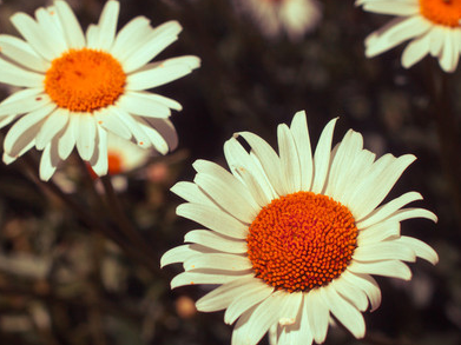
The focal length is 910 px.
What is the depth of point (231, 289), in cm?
23.3
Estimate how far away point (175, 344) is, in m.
0.375
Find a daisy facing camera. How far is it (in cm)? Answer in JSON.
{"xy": [295, 236], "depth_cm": 23.3}
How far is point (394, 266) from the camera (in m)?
0.220
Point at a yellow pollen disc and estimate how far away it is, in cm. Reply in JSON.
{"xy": [301, 241], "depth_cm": 23.0}
